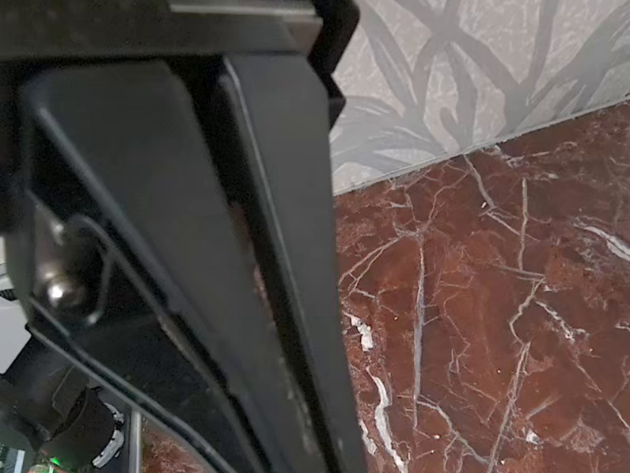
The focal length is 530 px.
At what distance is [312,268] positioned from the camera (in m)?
0.09

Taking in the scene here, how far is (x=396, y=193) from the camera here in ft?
2.22

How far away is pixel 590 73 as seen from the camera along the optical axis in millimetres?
752

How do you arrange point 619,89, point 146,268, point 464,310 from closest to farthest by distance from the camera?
1. point 146,268
2. point 464,310
3. point 619,89

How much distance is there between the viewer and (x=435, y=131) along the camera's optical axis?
76.7 centimetres

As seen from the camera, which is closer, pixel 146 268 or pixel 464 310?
pixel 146 268

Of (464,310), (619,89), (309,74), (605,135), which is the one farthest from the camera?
(619,89)

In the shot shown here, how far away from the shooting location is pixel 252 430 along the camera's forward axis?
0.09m

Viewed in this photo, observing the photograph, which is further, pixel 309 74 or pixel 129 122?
pixel 309 74

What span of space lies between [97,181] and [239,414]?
0.04 metres

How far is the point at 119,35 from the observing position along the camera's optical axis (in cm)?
8.8

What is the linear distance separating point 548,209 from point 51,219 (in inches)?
23.12

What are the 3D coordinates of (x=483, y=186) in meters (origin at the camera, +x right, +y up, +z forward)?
(0.207, 0.053, 0.646)

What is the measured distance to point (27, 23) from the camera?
0.08m

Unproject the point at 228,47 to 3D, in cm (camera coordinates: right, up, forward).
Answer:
(-1.4, 2.9, 9.8)

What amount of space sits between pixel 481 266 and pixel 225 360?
515mm

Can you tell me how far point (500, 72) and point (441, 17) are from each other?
11.6 centimetres

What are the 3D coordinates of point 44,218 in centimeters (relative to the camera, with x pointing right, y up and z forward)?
(-4.4, 0.2, 9.4)

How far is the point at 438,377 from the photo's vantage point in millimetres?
479

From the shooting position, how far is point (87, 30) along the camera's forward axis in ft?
0.28

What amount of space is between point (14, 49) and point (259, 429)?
6.0 centimetres

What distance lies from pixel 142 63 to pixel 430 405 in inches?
16.96

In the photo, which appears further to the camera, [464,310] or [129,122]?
[464,310]
